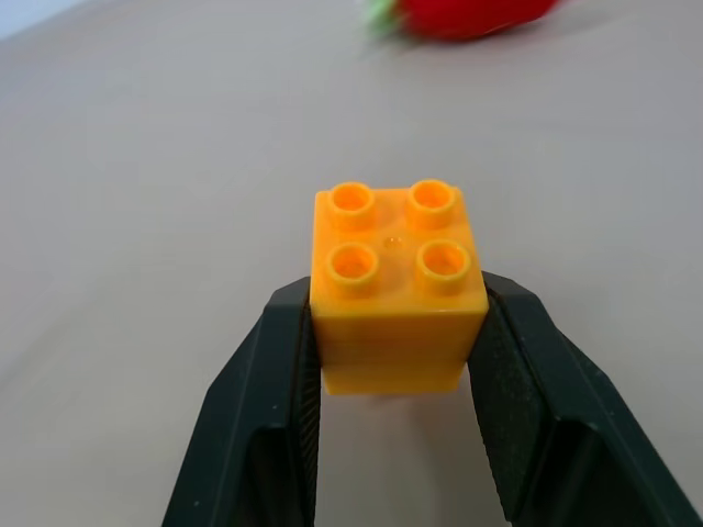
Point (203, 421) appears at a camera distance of 6.0 centimetres.
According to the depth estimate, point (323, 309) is 7.6 centimetres from the camera.
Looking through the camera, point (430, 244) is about 7.8 centimetres away.
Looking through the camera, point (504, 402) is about 6.9 centimetres away.
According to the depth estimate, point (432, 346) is 8.3 centimetres from the camera.
